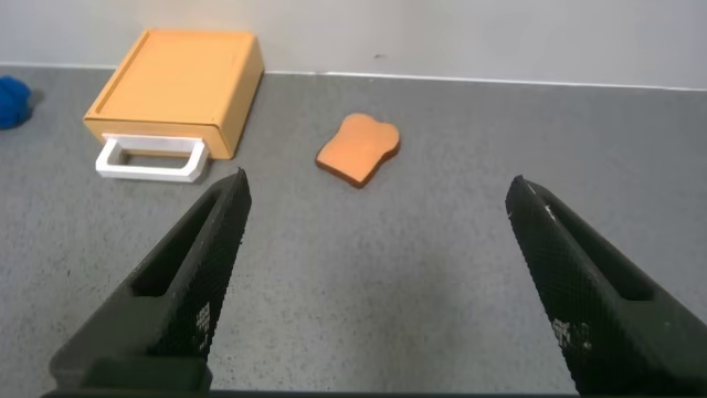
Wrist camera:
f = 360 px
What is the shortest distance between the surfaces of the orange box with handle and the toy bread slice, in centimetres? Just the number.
12.1

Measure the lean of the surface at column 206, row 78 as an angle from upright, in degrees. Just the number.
89

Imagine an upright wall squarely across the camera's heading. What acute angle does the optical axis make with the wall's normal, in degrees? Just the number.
57

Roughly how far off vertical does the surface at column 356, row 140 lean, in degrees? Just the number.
89

